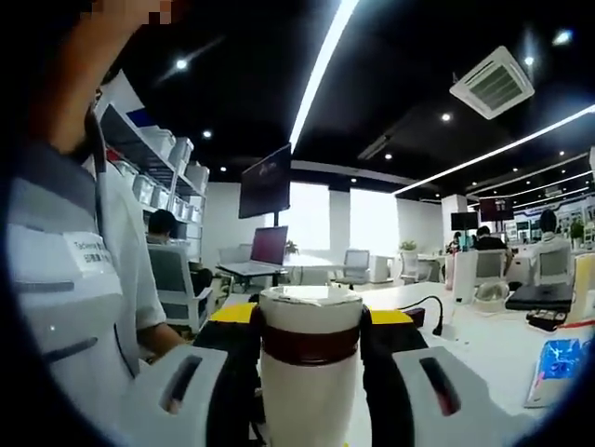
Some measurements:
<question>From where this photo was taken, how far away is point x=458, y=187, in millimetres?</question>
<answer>~4731 mm.</answer>
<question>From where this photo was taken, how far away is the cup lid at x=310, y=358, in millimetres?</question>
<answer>~79 mm.</answer>
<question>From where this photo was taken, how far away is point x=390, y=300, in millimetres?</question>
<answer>~763 mm.</answer>
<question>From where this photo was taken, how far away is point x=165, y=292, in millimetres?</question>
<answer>~833 mm.</answer>
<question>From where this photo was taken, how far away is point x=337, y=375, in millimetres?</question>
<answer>~79 mm.</answer>
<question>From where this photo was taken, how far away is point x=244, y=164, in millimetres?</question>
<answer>~4201 mm.</answer>
